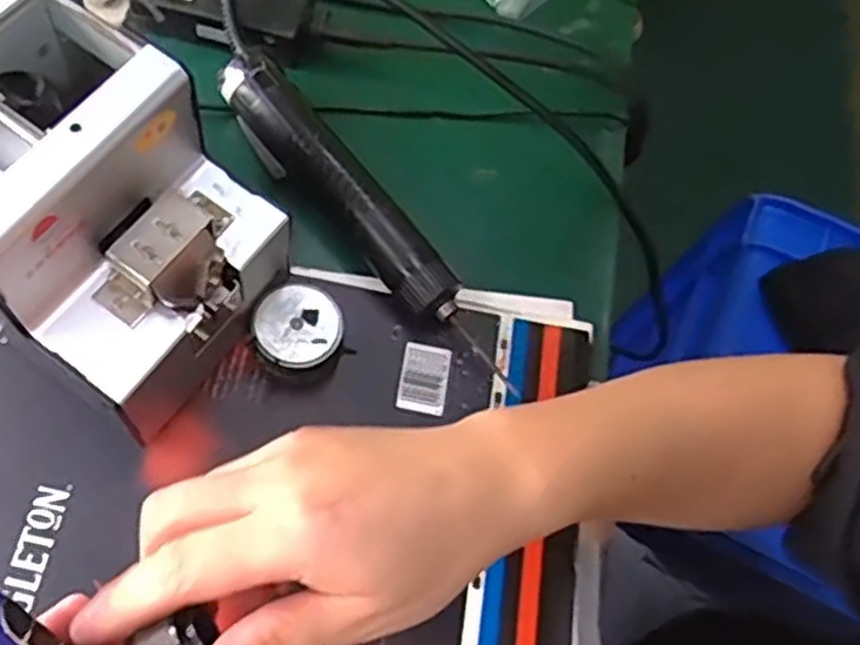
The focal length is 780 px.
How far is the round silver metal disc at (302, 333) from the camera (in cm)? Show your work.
Opposite edges: (250, 327), (344, 327)
Physical size parallel to the image plane ≈ 5.2 cm
Size in pixels = 344 - 250 = 94 px
Depth = focal length · physical size / size in pixels = 780 · 5.2 / 94 = 43.1 cm
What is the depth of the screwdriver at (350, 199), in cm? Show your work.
Opposite edges: (225, 65), (512, 394)
Physical size parallel to the image plane ≈ 25.5 cm
Size in pixels = √((512 - 225)² + (394 - 65)²) = 437 px
Depth = focal length · physical size / size in pixels = 780 · 25.5 / 437 = 45.5 cm
